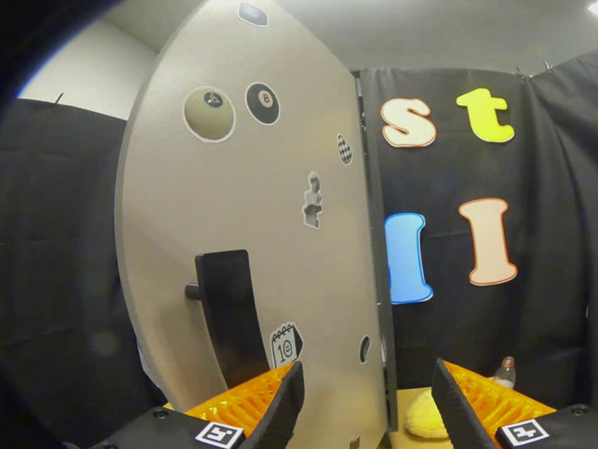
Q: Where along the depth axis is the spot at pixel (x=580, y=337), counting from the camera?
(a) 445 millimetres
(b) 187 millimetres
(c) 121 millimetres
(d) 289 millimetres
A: a
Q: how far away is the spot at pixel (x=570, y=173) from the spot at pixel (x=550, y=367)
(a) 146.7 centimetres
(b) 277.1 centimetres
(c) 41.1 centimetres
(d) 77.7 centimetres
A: d
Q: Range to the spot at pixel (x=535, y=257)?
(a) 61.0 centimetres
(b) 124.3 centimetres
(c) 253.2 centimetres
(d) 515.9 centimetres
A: a
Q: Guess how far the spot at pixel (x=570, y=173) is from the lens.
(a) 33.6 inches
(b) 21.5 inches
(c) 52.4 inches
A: b
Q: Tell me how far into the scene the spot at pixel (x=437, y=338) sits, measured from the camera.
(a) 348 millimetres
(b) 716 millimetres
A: b
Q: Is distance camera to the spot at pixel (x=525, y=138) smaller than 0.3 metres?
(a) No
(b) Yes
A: a
